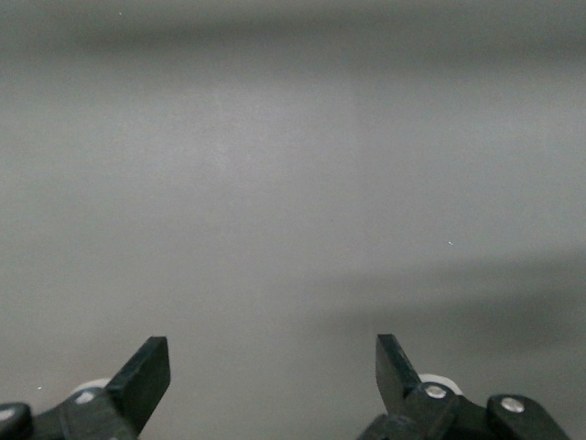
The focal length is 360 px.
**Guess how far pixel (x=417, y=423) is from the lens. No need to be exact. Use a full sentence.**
The distance between the lens and pixel (x=417, y=423) is 4 inches.

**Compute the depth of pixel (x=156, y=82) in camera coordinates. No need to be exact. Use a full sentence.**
The range from the camera to pixel (x=156, y=82) is 22 inches.

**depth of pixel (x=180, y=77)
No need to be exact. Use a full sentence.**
In this image, the depth of pixel (x=180, y=77) is roughly 22 inches.

